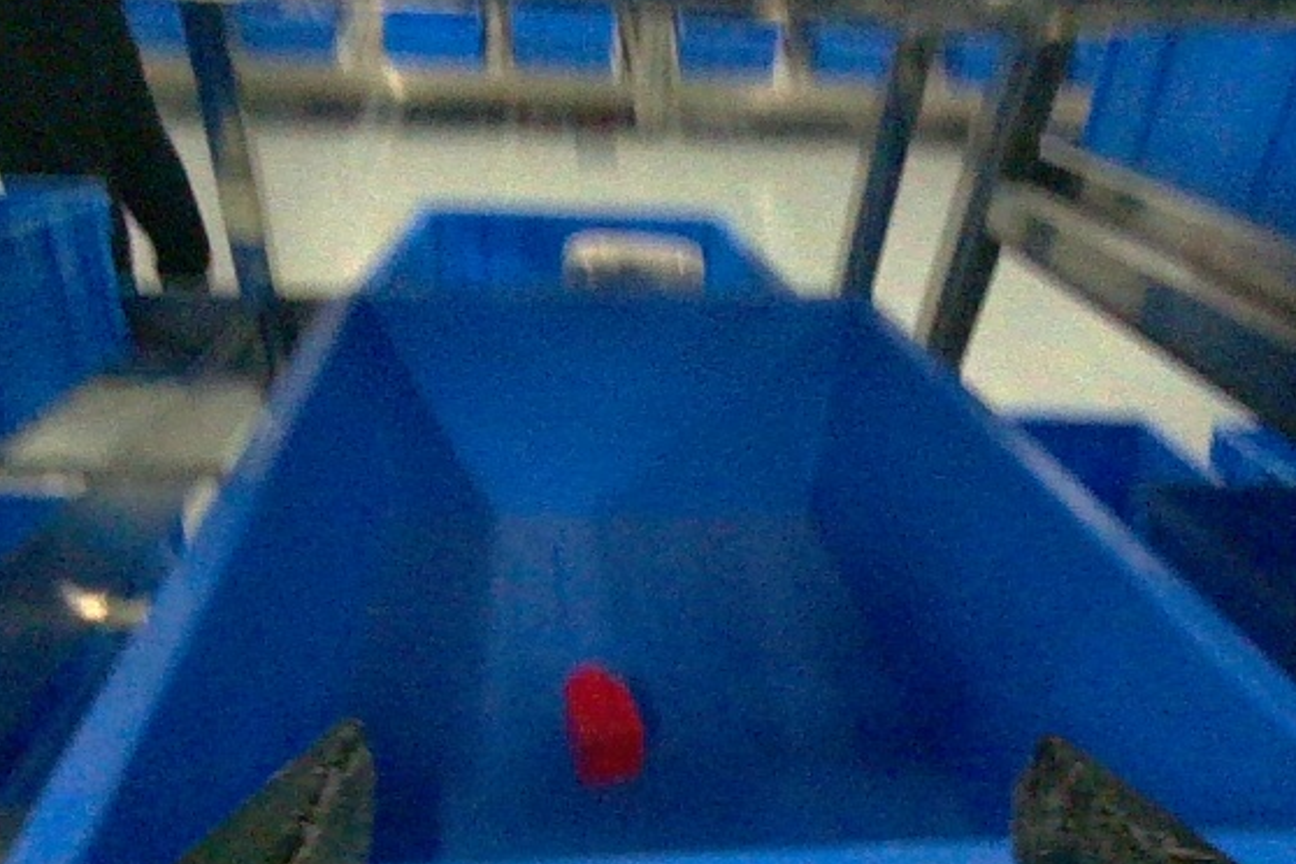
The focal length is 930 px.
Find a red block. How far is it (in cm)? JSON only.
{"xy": [602, 725], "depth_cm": 45.0}
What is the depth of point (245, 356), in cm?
91.5
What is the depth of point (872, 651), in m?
0.558
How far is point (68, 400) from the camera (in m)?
0.941
